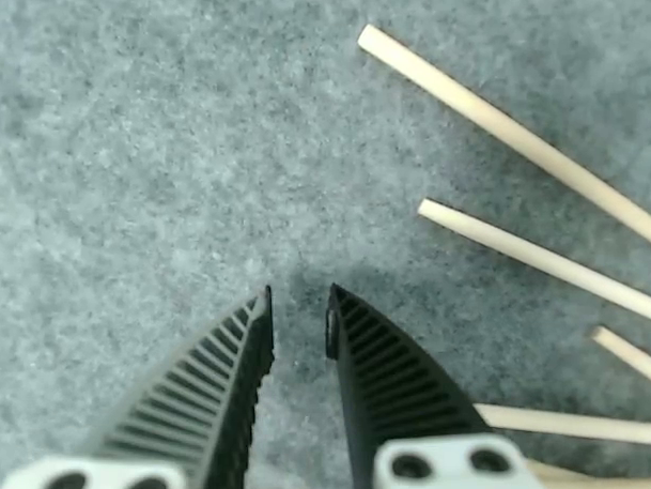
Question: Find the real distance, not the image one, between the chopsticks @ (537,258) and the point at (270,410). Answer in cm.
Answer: 7.9

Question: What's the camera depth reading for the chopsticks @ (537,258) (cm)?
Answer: 12.5

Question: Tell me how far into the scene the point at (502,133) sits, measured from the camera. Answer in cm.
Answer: 11.8

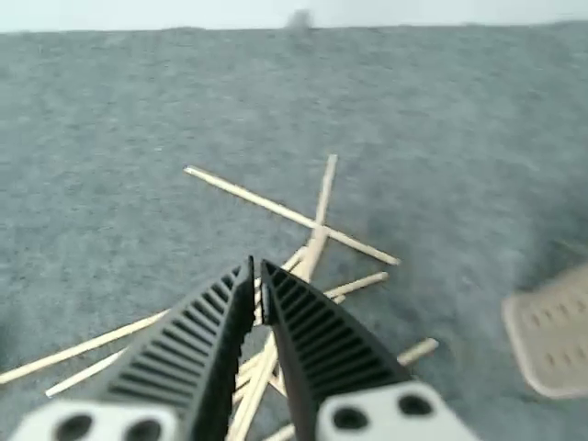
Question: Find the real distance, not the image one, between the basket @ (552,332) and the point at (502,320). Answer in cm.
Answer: 2.9

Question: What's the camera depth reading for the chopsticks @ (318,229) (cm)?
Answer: 29.8

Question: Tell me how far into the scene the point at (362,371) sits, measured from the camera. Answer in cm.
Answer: 8.6

